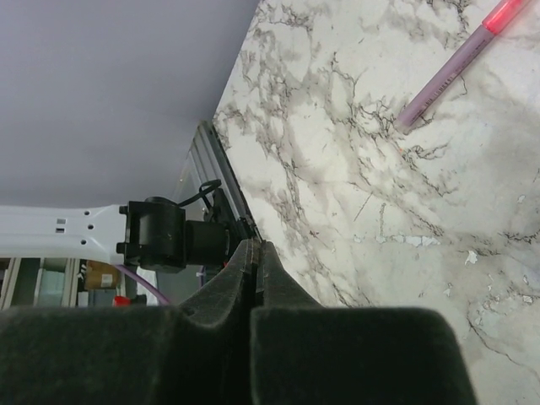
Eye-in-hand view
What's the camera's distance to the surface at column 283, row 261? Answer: Somewhere near 37.1 cm.
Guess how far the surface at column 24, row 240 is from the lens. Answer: About 34.1 cm from the camera.
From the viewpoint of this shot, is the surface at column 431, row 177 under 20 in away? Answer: yes
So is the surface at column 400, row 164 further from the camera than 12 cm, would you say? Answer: yes
